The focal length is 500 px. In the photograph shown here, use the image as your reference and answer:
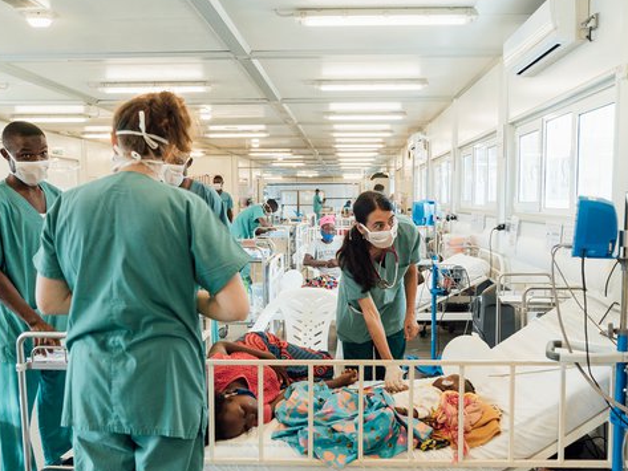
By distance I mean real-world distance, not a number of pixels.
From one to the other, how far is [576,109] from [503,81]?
1.31 m

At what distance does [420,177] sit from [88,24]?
23.9 ft

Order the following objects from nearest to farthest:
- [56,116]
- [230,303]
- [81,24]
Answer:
[230,303] → [81,24] → [56,116]

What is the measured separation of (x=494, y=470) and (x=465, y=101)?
502 cm

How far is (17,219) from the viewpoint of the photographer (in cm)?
225

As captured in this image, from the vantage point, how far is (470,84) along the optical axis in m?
5.71

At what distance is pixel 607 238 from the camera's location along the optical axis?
4.78ft

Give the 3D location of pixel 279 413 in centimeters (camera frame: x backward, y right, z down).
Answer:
(-206, -14, 73)

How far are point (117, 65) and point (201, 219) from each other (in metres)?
4.38

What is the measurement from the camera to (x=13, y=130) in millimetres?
2246

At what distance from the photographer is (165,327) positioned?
1229mm

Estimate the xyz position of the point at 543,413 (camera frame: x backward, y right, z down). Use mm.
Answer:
(-1890, 890, 689)

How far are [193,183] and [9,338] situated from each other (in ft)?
4.70

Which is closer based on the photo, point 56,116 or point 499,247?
point 499,247

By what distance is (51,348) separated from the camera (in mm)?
1878

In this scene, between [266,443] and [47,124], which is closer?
[266,443]

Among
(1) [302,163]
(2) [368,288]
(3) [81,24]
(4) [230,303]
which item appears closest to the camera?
(4) [230,303]

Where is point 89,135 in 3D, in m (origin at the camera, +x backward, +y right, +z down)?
(-10.61, -4.57, -2.03)

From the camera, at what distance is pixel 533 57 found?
3322mm

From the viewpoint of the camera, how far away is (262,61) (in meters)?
4.83

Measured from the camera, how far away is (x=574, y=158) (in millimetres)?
3405

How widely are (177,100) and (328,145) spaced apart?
10.6 meters

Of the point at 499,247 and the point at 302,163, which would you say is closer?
the point at 499,247
